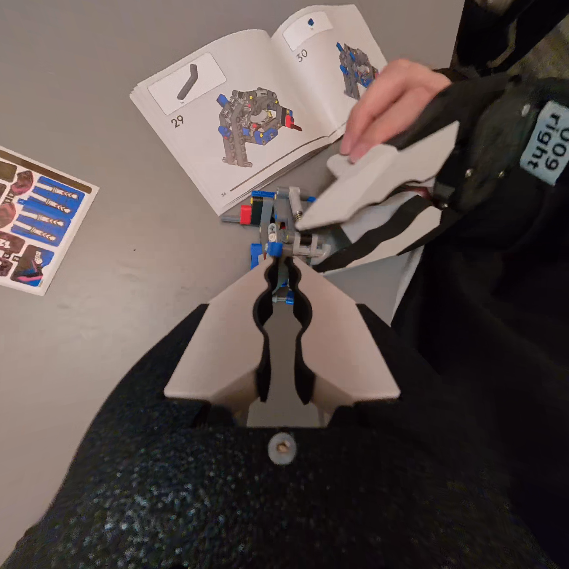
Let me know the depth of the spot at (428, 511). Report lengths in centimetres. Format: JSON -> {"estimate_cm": 4.2}
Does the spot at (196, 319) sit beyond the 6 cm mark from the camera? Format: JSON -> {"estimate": true}
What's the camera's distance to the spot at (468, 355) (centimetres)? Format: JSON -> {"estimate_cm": 24.1}
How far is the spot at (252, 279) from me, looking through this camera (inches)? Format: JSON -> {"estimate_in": 4.4}
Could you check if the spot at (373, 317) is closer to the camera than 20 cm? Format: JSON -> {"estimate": true}
